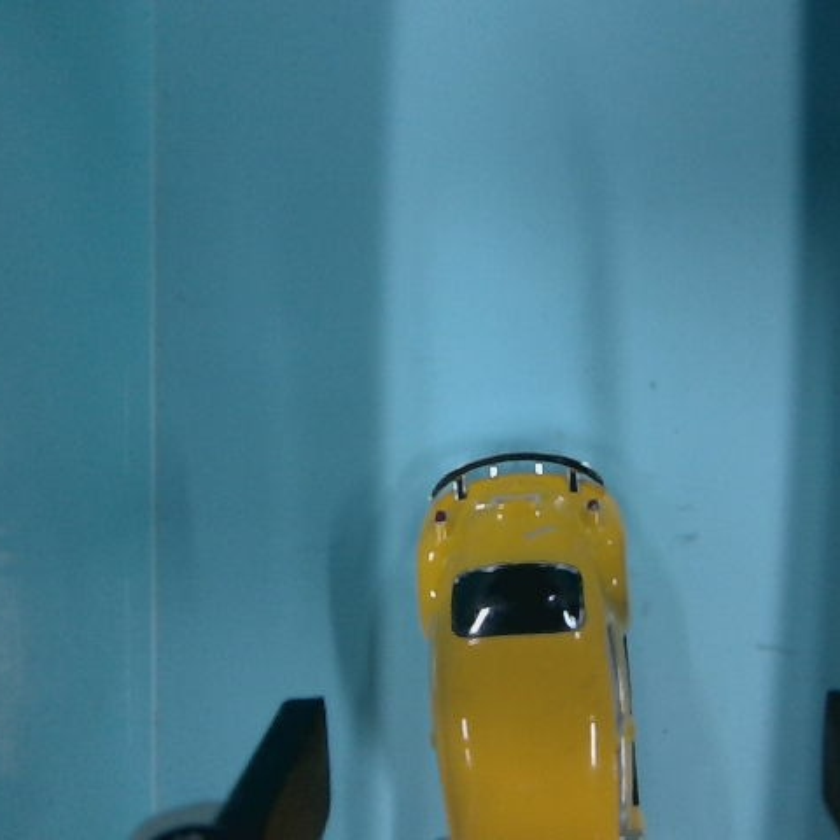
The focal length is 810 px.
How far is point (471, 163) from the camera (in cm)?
19.3
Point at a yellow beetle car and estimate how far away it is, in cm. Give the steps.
Pixel: (520, 550)
Edges: (431, 654), (625, 643)
Span in pixels = sqrt((625 - 431)^2 + (654 - 643)^2) = 194 px
Real span ≈ 4.2 cm
Distance = focal length * real span / span in pixels = 810 * 4.2 / 194 = 17.5 cm
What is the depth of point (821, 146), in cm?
18.9
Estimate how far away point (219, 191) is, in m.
0.197
